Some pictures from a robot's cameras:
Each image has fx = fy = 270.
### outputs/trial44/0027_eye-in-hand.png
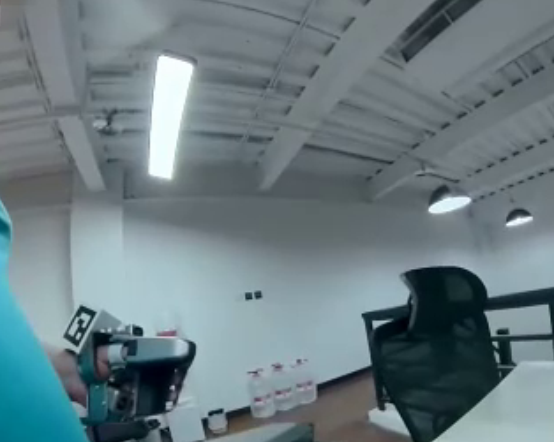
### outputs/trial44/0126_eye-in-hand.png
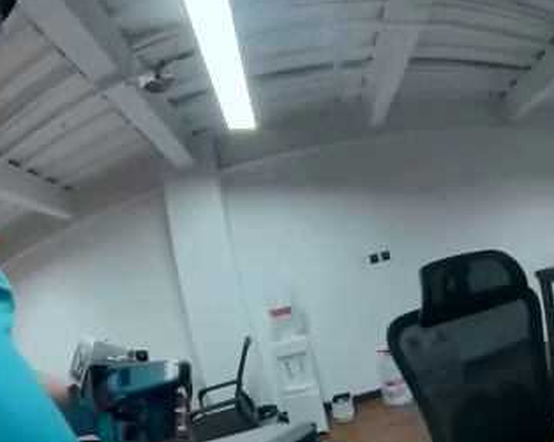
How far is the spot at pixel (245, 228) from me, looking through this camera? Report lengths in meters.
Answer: 2.91
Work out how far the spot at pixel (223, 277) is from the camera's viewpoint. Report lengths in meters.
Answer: 2.72
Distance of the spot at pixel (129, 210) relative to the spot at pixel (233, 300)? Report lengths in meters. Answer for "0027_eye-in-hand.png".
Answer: 1.72
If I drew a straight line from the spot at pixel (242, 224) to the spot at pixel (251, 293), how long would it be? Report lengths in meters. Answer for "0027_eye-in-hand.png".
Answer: 0.92
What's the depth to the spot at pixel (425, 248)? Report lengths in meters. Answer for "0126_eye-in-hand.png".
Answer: 2.54
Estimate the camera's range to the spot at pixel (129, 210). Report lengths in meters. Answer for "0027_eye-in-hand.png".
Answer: 3.29
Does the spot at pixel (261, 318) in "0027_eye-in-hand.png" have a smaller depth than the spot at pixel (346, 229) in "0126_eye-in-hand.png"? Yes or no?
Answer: no
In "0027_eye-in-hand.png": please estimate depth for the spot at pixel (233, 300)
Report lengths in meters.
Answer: 3.23
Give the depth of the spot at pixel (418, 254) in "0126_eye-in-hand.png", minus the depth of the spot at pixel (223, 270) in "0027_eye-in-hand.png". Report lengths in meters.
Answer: -0.80
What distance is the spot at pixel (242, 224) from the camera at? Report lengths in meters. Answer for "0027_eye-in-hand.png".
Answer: 3.63
